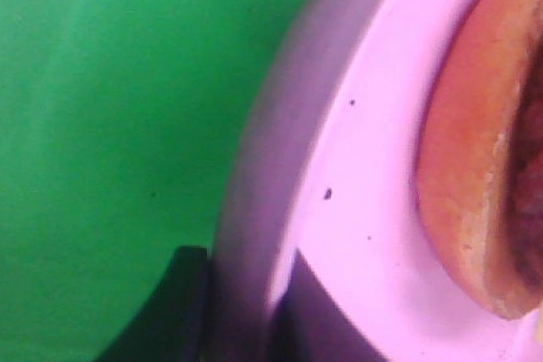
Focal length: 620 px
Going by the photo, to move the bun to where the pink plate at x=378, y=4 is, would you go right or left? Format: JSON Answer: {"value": "left"}
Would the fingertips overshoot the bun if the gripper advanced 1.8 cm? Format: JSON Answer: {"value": false}
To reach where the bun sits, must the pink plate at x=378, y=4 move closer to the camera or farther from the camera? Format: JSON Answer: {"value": "farther"}
